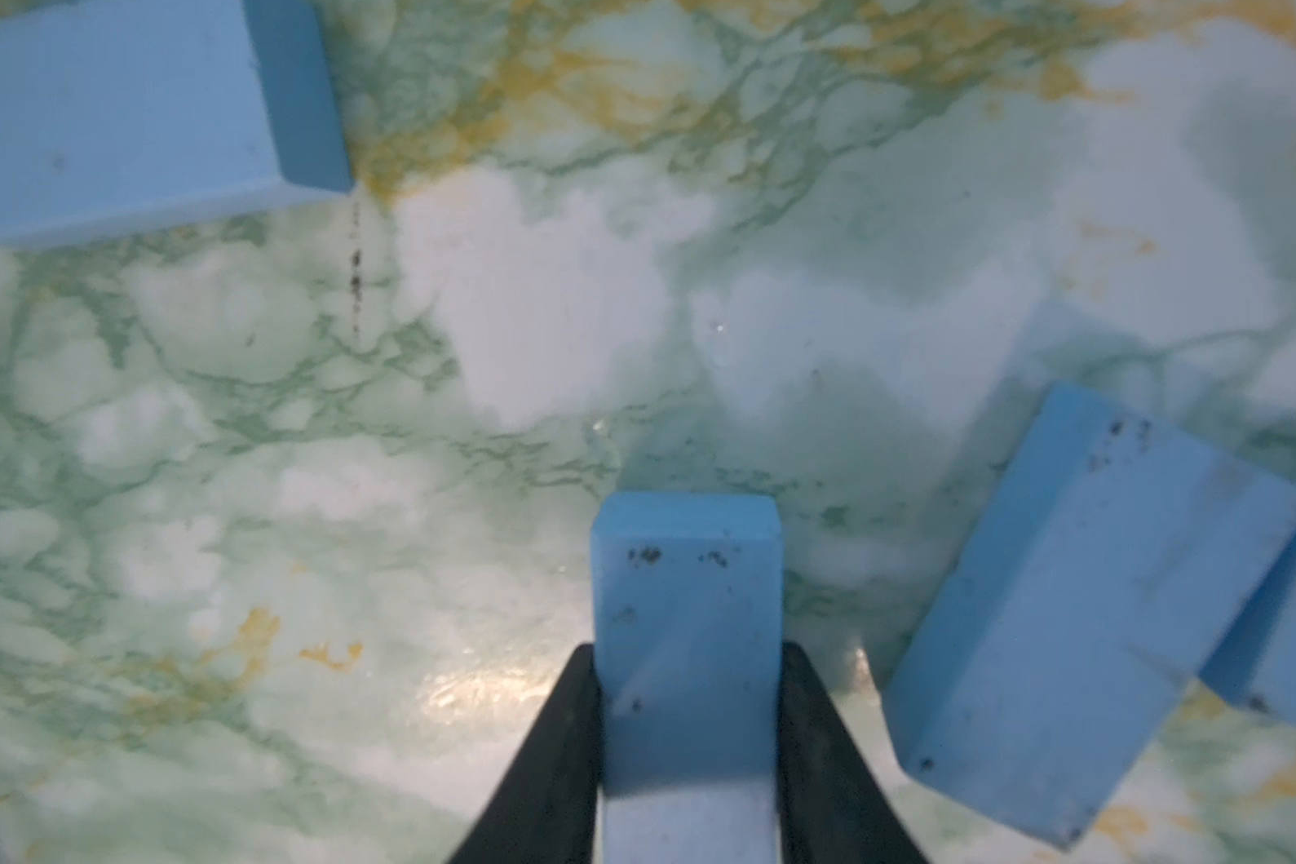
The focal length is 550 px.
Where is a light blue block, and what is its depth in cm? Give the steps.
Pixel: (684, 552)
Edge pixels: (599, 678), (778, 678)
Size in pixels = 778 - 599 = 179 px
Real size: about 2.5 cm
Distance from the camera = focal length * real size / size in pixels = 550 * 2.5 / 179 = 7.7 cm
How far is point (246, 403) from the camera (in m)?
0.102
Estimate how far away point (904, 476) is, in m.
0.091
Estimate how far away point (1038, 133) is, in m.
0.081
